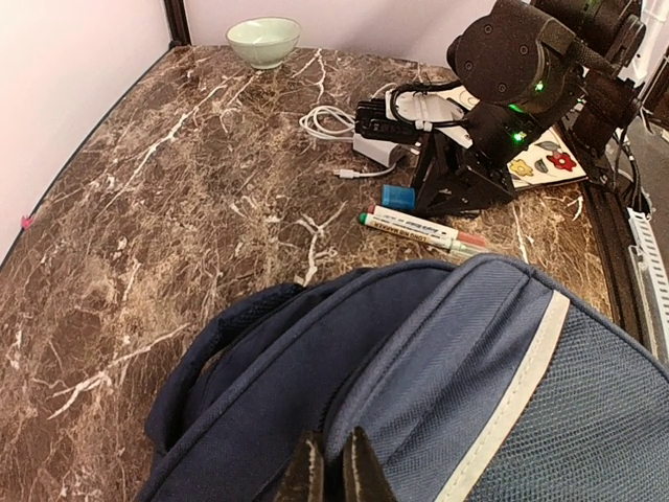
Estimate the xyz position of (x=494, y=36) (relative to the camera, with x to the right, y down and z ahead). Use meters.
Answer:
(0.099, -0.127, 0.168)

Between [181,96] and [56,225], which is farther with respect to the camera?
[181,96]

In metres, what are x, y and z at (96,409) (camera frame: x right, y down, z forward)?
(-0.197, 0.135, 0.245)

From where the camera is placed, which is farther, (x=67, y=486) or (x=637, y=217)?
(x=637, y=217)

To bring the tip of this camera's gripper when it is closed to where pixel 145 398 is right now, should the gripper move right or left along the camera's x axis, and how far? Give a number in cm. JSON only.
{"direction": "left", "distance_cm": 15.1}

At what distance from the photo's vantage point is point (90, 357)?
0.270 m

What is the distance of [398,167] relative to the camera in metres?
0.400

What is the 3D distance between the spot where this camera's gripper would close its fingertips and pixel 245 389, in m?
0.048

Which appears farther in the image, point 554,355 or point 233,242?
point 233,242

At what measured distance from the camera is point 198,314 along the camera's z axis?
29.9 cm

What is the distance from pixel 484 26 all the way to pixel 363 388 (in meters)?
0.207

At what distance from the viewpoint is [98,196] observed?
14.73 inches

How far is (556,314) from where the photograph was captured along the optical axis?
12.8 centimetres

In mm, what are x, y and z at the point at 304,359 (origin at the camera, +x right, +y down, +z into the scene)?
(-8, 42, 136)

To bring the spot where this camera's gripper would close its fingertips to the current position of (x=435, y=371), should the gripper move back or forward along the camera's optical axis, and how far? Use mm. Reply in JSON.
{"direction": "forward", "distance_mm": 19}

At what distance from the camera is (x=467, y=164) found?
0.852 ft

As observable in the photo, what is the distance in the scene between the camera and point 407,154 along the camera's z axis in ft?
1.341

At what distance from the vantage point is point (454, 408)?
107 millimetres

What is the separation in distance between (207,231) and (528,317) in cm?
30.1

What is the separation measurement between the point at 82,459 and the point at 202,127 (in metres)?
0.409

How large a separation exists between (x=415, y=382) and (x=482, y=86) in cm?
17.4

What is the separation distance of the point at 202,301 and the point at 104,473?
179 millimetres

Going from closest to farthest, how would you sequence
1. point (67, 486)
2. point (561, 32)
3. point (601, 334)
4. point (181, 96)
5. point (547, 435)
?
1. point (547, 435)
2. point (601, 334)
3. point (561, 32)
4. point (67, 486)
5. point (181, 96)

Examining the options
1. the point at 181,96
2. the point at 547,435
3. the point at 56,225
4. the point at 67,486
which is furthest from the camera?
the point at 181,96

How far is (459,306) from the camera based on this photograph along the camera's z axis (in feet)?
0.402

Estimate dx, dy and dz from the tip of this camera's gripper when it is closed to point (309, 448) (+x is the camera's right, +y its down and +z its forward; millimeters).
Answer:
(-6, -6, -14)

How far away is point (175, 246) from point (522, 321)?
0.313m
